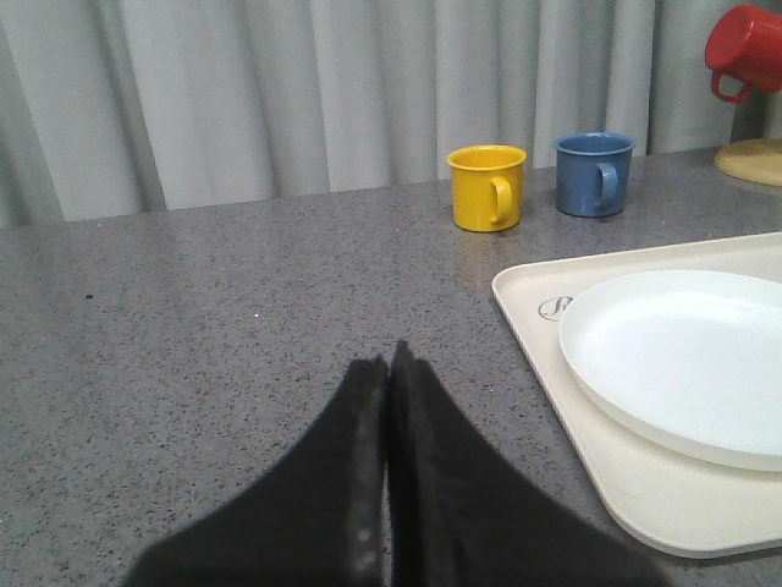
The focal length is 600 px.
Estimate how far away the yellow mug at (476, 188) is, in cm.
56.6
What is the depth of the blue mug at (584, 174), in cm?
55.8
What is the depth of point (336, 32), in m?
0.655
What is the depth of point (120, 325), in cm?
48.1
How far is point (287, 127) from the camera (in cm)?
70.9
